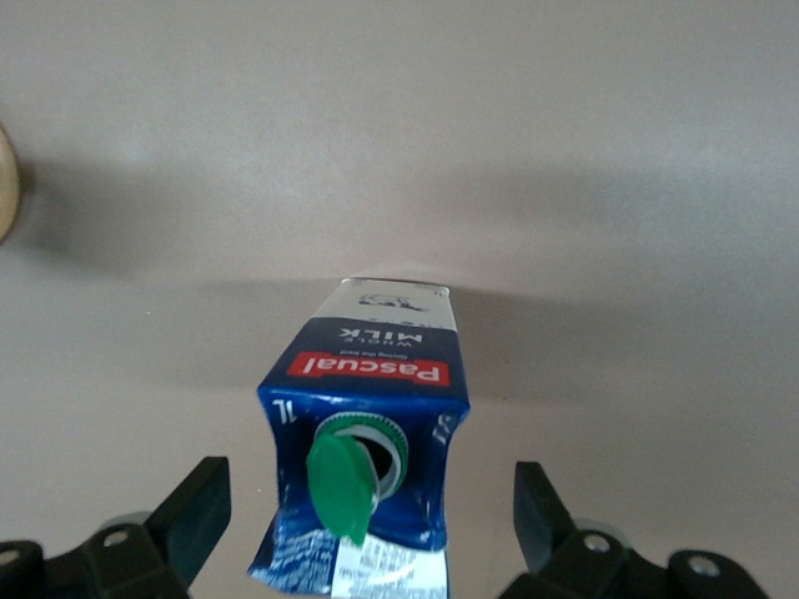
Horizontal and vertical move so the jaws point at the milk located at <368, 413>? 0 millimetres to the left, then 29 millimetres up.
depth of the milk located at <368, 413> 151 millimetres.
